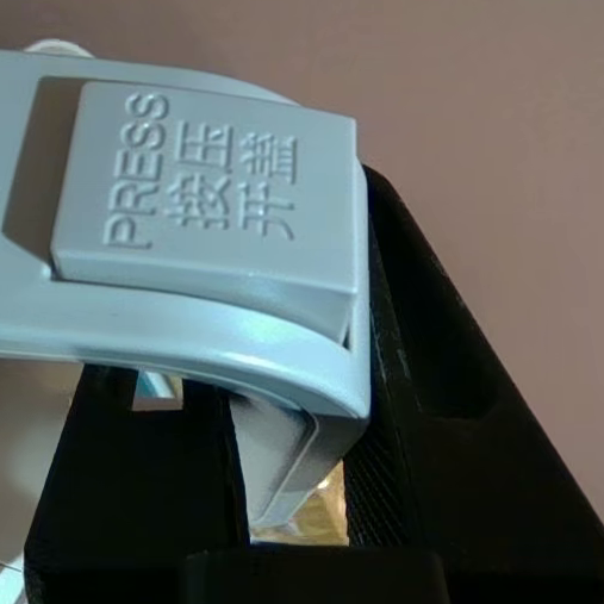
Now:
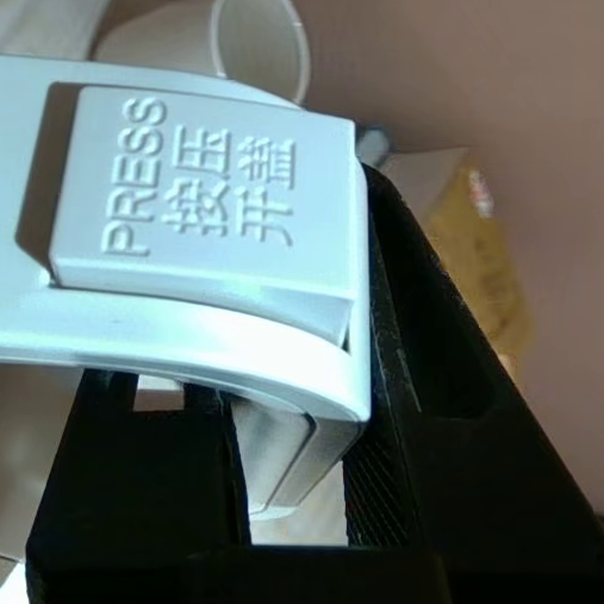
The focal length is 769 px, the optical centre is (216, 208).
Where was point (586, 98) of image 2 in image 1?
[437, 174]
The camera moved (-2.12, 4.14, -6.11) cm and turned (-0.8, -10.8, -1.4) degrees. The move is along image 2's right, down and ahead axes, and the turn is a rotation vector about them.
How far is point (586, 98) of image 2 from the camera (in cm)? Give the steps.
Match in image 1: (437, 174)
Lens distortion: small
Without the rotation = (437, 174) rotated by (0.8, 10.8, 1.4) degrees = (606, 168)
Disparity in y = 168 - 98 = 70 px
Pixels from centre = 168 - 208 = -40 px
Depth = (focal length * move down - pixels from centre * move ahead) / disparity = (769 * 4.14 - (-40) * (-6.11)) / 70 = (3183.66 - 244.4) / 70 = 2939.26 / 70 = 42.0 cm
